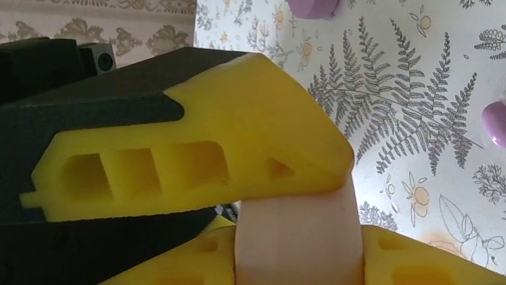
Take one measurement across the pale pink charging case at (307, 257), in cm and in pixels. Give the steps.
Physical size: about 2.4 cm
Edges: (236, 259), (362, 256)
Size in pixels = sqrt((362 - 236)^2 + (259 - 256)^2) = 126 px
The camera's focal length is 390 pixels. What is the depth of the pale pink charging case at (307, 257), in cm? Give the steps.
Depth = focal length * physical size / size in pixels = 390 * 2.4 / 126 = 7.4 cm
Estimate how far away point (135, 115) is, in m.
0.073
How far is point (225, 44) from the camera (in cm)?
49.5
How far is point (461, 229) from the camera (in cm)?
20.5
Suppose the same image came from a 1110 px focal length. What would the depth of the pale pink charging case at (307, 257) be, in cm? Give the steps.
Depth = focal length * physical size / size in pixels = 1110 * 2.4 / 126 = 21.1 cm
